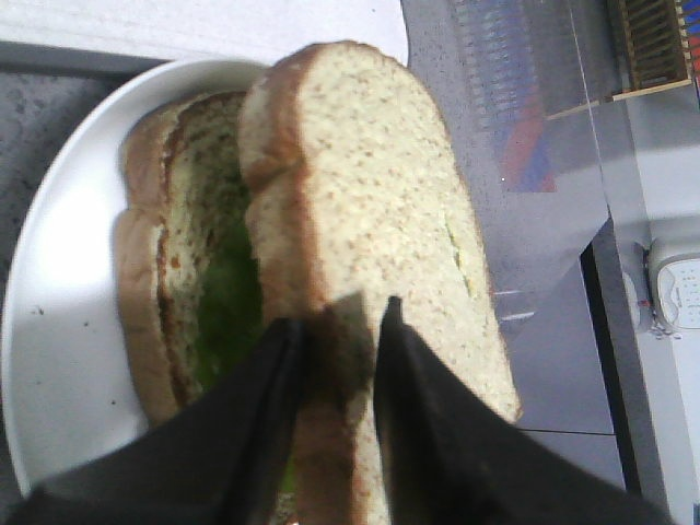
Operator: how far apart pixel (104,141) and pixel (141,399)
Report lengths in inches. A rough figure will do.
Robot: around 3 in
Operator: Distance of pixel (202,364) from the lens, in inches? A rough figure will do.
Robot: around 6 in
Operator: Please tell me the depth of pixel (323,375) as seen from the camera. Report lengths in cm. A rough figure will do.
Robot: around 12 cm
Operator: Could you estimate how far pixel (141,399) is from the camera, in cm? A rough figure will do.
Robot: around 15 cm
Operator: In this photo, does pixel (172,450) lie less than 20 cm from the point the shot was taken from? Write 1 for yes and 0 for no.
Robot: 1
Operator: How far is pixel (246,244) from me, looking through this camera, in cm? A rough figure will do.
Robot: around 16 cm
